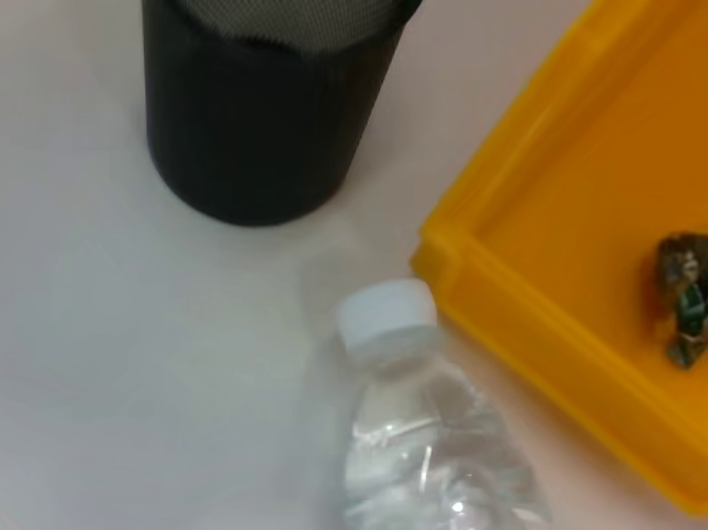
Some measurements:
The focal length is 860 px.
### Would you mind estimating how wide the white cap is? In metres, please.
It measures about 0.030 m.

